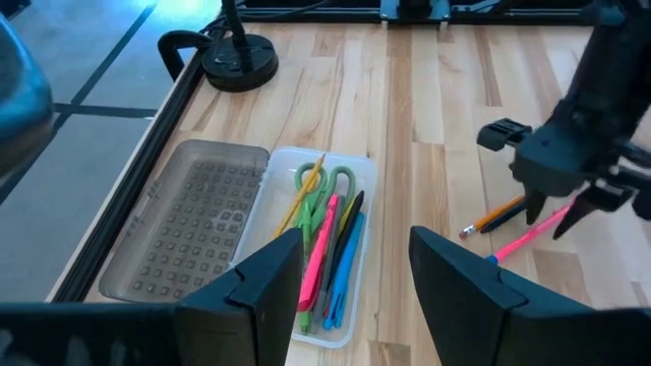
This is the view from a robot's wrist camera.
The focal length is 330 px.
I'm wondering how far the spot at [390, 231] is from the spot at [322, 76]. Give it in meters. Roughly 0.302 m
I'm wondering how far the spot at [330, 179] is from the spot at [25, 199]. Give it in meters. Roughly 1.768 m
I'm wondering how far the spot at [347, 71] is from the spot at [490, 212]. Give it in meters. Roughly 0.323 m
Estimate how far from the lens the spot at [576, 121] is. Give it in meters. Roughly 0.273 m
